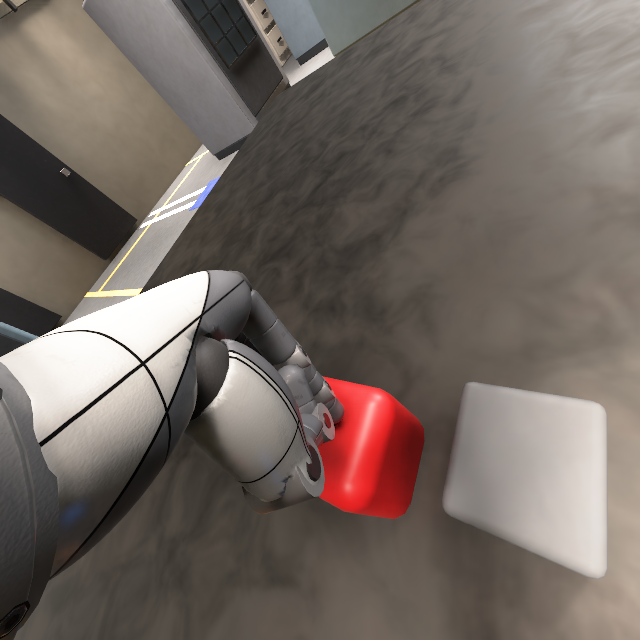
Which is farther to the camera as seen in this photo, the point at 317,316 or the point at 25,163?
the point at 25,163

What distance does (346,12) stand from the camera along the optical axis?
3496mm

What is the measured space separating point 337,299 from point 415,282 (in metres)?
0.095

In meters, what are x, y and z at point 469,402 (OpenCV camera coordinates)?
(0.087, 0.048, 0.172)

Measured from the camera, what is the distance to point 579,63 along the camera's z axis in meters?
0.343

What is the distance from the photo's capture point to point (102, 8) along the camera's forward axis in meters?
3.473

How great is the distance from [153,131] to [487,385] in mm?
7871

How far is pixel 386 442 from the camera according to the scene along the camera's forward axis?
0.175 m

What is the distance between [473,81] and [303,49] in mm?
6348

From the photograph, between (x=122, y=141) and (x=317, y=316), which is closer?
(x=317, y=316)

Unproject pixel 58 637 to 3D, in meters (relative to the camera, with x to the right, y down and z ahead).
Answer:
(-0.289, 0.351, 0.327)

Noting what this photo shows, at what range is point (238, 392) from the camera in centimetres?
8.2

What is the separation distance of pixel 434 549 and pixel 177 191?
6616mm

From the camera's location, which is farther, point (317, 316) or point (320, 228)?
point (320, 228)

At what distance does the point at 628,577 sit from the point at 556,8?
666 millimetres

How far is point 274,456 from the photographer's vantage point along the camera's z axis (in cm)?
9.0

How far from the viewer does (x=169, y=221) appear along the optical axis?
4716 mm

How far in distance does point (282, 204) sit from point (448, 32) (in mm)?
471

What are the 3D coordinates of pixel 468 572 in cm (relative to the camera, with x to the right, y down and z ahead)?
(8.9, 15.1, 17.6)

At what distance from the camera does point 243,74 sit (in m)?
3.955

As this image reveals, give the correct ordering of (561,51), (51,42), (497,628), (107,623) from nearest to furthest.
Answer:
(497,628), (107,623), (561,51), (51,42)

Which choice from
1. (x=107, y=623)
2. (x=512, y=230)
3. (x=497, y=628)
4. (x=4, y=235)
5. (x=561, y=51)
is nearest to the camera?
(x=497, y=628)

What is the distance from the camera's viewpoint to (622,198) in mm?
239
